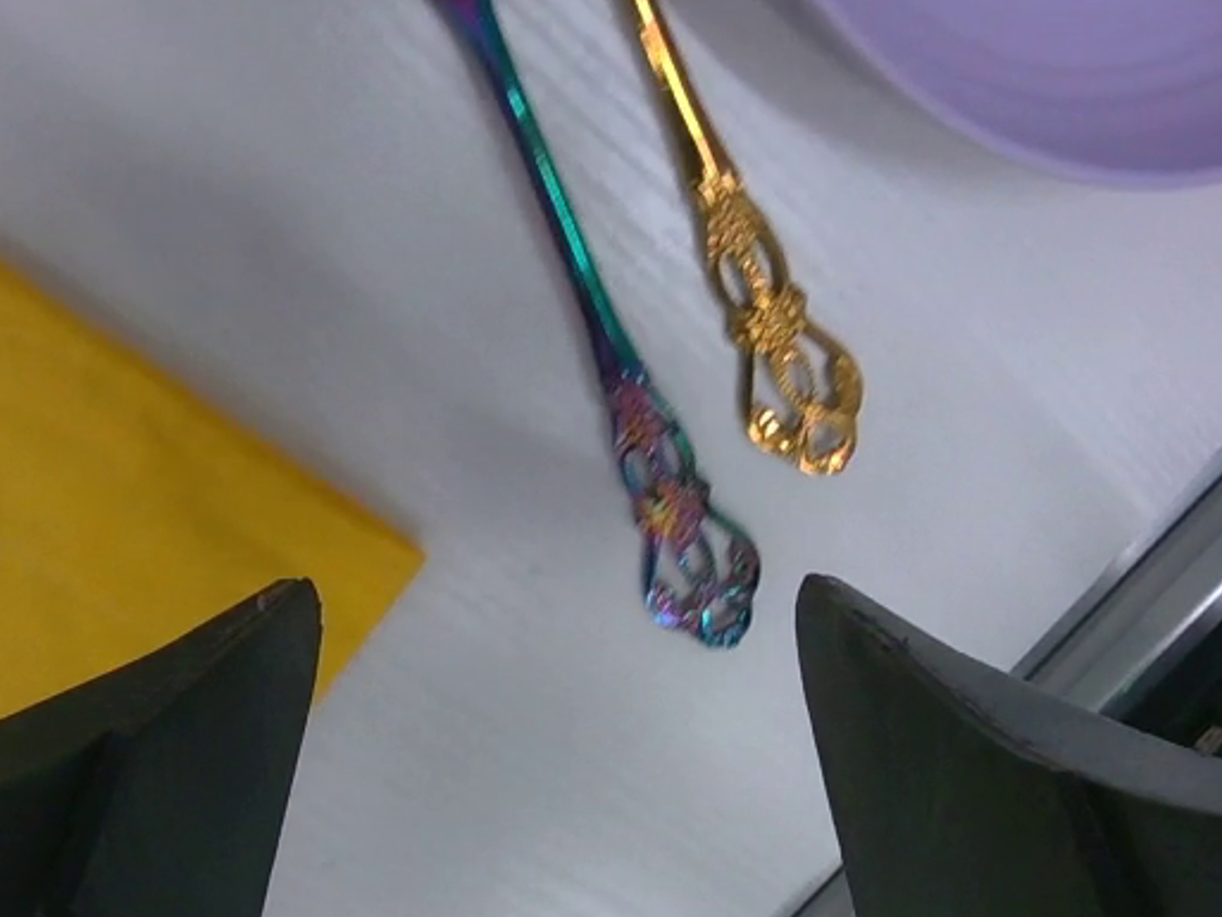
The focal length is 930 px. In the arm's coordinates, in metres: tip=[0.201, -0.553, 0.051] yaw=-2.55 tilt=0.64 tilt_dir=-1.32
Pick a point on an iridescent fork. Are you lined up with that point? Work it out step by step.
Iridescent fork: pixel (677, 534)
Going straight down, the gripper lands at: (514, 537)
Error right in the image ~ 0.034 m
Error up in the image ~ -0.002 m
Image right, in the arm's axes = (cos(yaw), sin(yaw)) = (cos(-2.55), sin(-2.55)) = (-0.830, -0.558)
Image up, in the arm's axes = (-sin(yaw), cos(yaw)) = (0.558, -0.830)
Move = error right * image right + error up * image up = 0.034 * (-0.830, -0.558) + (-0.002) * (0.558, -0.830) = (-0.029, -0.017) m
New position = tip + move = (0.201, -0.553) + (-0.029, -0.017) = (0.172, -0.570) m
Length of the move = sqrt((-0.029)**2 + (-0.017)**2) = 0.034 m
Lined up (within 0.02 m)? 0.034 >= 0.02, so no
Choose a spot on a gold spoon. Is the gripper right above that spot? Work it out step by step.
Gold spoon: pixel (787, 365)
Going straight down, the gripper lands at: (514, 537)
Error right in the image ~ 0.054 m
Error up in the image ~ 0.031 m
Image right, in the arm's axes = (cos(yaw), sin(yaw)) = (cos(-2.55), sin(-2.55)) = (-0.830, -0.558)
Image up, in the arm's axes = (-sin(yaw), cos(yaw)) = (0.558, -0.830)
Move = error right * image right + error up * image up = 0.054 * (-0.830, -0.558) + 0.031 * (0.558, -0.830) = (-0.028, -0.056) m
New position = tip + move = (0.201, -0.553) + (-0.028, -0.056) = (0.173, -0.609) m
Length of the move = sqrt((-0.028)**2 + (-0.056)**2) = 0.063 m
Lined up (within 0.02 m)? 0.063 >= 0.02, so no
